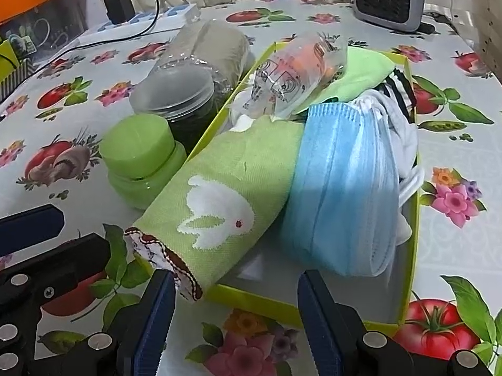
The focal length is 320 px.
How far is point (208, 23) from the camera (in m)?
0.320
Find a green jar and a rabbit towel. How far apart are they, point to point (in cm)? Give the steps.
Green jar: pixel (140, 151), depth ≈ 19.8 cm
Rabbit towel: pixel (228, 194), depth ≈ 15.7 cm
Offset in the image plane ≈ 6.3 cm
Depth offset = 19.8 - 15.7 = 4.1 cm
Straight-line distance = √(offset in the image plane² + depth offset²) = √(6.3² + 4.1²) = 7.5 cm
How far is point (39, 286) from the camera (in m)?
0.102
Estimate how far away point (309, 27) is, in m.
0.441
